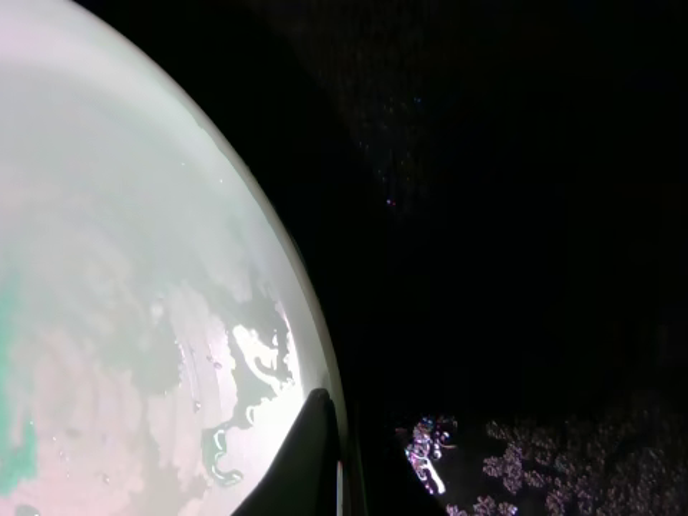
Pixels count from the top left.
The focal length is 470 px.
**Question:** In the actual world, the spot at (420, 446) is how far from the plate at pixel (68, 244)? Measure in mm. Don't guess: give "unknown" if it isn't shown.
**Answer:** approx 103 mm

**Question:** From this vantage point, how far off is the spot at (23, 422)? Measure in mm.
**Answer:** The camera is 138 mm from the spot at (23, 422).

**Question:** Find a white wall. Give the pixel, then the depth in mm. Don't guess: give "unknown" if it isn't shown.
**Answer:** unknown

